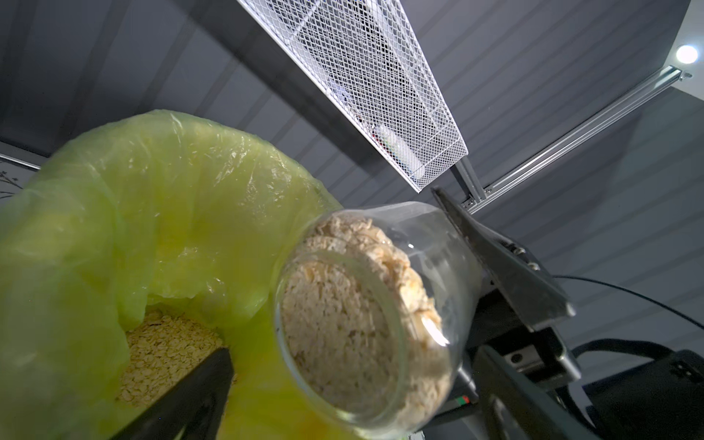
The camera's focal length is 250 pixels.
### If the end effector travels 0.2 metres straight along where it's pointed, does it stop short of the yellow-green bag @ column 133, row 198?
no

### Up or down, and how much, to bring the fingers in line with the yellow-green bag @ column 133, row 198 in the wrist camera picture? A rough figure will do. Answer in a sentence.
In gripper coordinates, the vertical delta from the gripper's pointing axis to the yellow-green bag @ column 133, row 198 is 0.03 metres up.

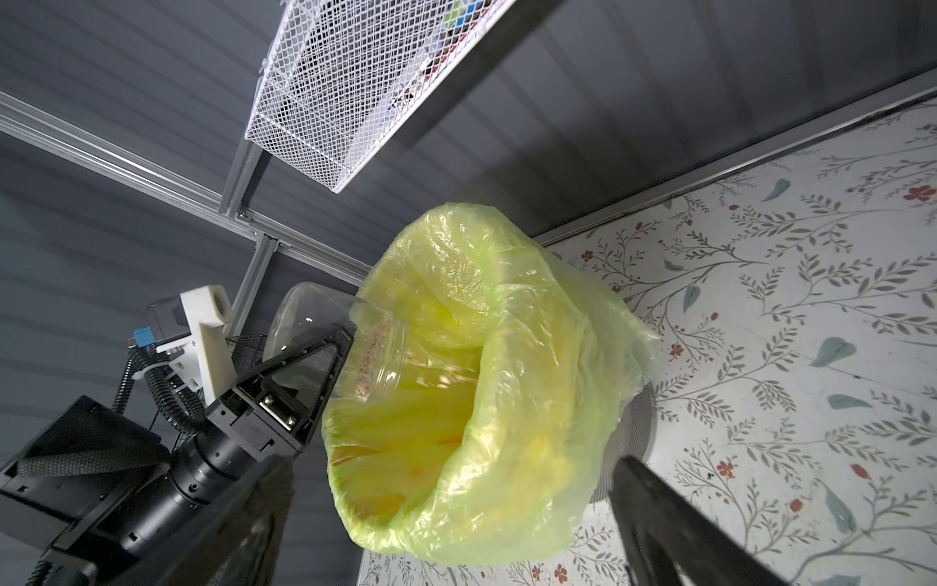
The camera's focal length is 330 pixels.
### If the end effector travels 0.07 metres straight along where it's pointed, does it stop short of the open jar @ column 305, row 318?
yes

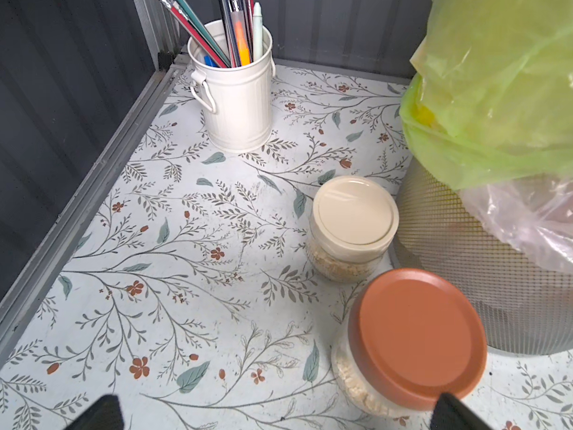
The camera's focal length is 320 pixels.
### If the end effector travels 0.5 metres straight along where it's pointed, does it stop short of the cream-lidded jar @ column 354, row 216?
no

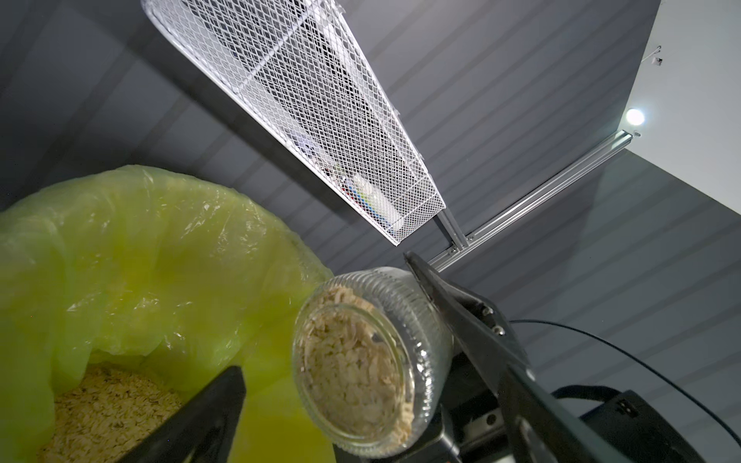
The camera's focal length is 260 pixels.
### If the end effector travels 0.053 metres straight along where it's pointed, does it stop short of the jar @ column 425, row 321?
no

